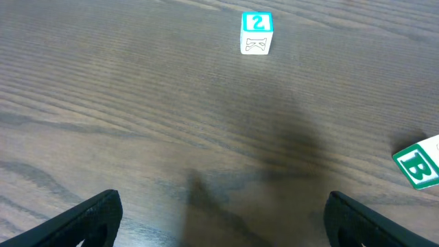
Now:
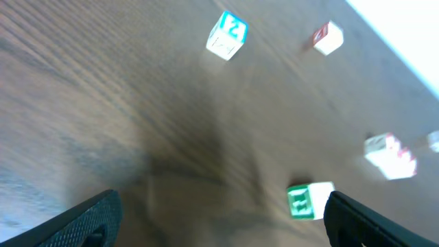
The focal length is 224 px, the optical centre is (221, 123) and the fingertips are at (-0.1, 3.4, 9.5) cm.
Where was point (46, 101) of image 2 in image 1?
[136, 159]
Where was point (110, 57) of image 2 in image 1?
[166, 103]
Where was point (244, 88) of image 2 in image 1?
[295, 71]
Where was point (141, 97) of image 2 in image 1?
[202, 125]
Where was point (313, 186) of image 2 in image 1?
[423, 143]
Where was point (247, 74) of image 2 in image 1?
[293, 56]
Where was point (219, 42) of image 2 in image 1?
[250, 42]
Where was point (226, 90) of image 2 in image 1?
[277, 82]
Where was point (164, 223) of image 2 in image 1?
[265, 231]
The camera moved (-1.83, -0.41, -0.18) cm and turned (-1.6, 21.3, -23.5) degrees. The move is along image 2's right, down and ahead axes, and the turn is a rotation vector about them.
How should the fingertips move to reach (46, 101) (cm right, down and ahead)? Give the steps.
In image 1: (136, 159)
Lens distortion: small, but the point shifts too little to triangulate reliably
Estimated depth ~ 14.8 cm
Right of the camera ~ -11.8 cm
Down from the camera ~ -1.5 cm
Offset = (right, down, depth) - fingertips = (-11.8, -1.5, 14.8) - (-0.1, 3.4, 9.5) = (-11.7, -4.9, 5.3) cm
Would the fingertips close on that exact spot? no
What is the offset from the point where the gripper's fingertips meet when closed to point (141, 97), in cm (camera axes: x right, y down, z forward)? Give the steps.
In image 1: (202, 125)
Lens distortion: small
With the camera's turn undone = (202, 125) rotated by (1.6, -21.3, 23.5) degrees = (116, 92)
Parallax in x = 116 - 141 = -25 px
Pixels from centre = 116 - 221 = -105 px
Depth = (focal length * move right - pixels from centre * move ahead) / parallax = (224 * (-1.83) - (-105) * (-0.18)) / (-25) = (-409.92 - 18.9) / (-25) = -428.82 / (-25) = 17.2 cm
Right of the camera = (x - centre x) * depth / focal length = (141 - 221) * 17.2 / 224 = -6.1 cm
Down from the camera = (y - centre y) * depth / focal length = (97 - 123) * 17.2 / 224 = -2.0 cm
Offset = (right, down, depth) - fingertips = (-6.1, -2.0, 17.2) - (-0.1, 3.4, 9.5) = (-6.0, -5.4, 7.7) cm
Would the fingertips close on that exact spot? no
